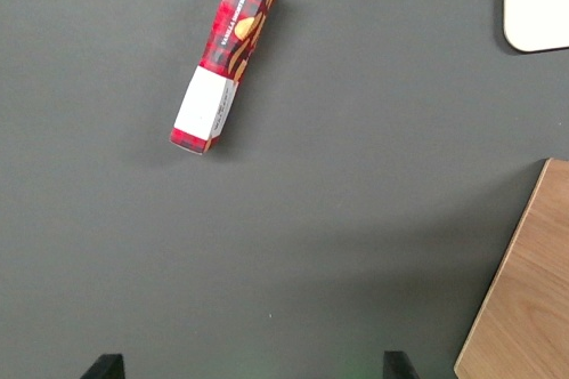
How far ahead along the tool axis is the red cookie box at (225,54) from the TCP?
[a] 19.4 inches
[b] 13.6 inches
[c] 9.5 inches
b
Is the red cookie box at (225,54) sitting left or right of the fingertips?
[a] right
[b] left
b
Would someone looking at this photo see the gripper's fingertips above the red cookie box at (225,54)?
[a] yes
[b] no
b
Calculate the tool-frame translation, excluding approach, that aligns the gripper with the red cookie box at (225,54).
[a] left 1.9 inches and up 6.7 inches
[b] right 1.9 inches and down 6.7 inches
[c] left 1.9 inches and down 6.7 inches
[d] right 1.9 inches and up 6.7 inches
a
